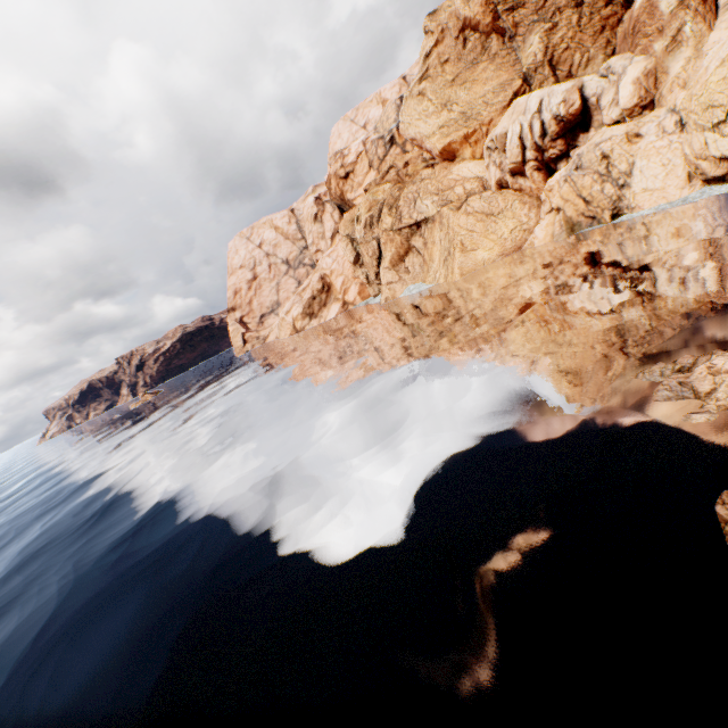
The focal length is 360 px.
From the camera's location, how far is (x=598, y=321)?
14898mm

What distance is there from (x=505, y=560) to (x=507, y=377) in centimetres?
825

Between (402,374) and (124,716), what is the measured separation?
15.9m

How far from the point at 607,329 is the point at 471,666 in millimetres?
12708

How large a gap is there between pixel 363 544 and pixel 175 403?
5660 centimetres

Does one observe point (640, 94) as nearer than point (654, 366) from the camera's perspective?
No

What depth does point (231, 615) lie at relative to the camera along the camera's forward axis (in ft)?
30.7

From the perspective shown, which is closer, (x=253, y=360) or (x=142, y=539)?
(x=142, y=539)

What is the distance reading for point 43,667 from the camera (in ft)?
36.4

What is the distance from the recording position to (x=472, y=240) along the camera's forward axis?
4156cm

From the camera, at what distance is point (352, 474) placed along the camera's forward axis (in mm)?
12891

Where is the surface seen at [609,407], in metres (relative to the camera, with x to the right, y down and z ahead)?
(6.63, 1.19, 9.85)

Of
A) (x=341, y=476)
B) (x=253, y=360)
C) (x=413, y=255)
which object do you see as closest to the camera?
(x=341, y=476)

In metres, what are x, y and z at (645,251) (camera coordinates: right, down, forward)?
(15.43, -6.14, 19.95)

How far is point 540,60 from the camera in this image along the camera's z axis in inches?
1478

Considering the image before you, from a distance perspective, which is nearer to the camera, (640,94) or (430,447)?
(430,447)

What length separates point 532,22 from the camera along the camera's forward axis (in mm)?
35750

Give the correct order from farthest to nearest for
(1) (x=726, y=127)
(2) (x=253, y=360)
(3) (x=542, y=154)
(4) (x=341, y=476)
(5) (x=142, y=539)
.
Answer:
(2) (x=253, y=360), (3) (x=542, y=154), (1) (x=726, y=127), (5) (x=142, y=539), (4) (x=341, y=476)

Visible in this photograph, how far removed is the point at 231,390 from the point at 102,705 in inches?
1411

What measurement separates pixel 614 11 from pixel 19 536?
65955mm

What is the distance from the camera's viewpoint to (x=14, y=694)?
1055cm

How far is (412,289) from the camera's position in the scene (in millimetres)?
46938

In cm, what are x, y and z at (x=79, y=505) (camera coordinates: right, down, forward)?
(-2101, 1044, 2684)
